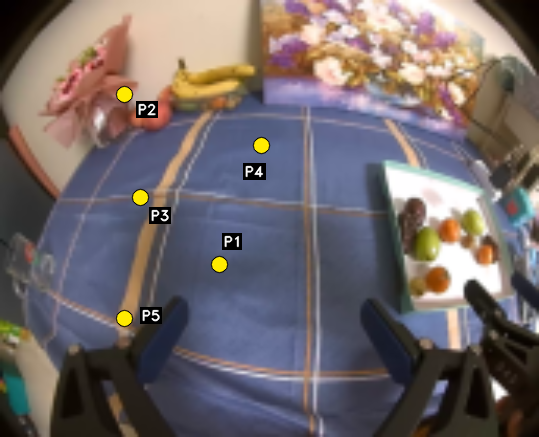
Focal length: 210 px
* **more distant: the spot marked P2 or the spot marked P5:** The spot marked P2.
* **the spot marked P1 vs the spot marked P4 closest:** The spot marked P1.
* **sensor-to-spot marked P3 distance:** 11.4 inches.
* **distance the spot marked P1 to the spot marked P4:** 8.5 inches.
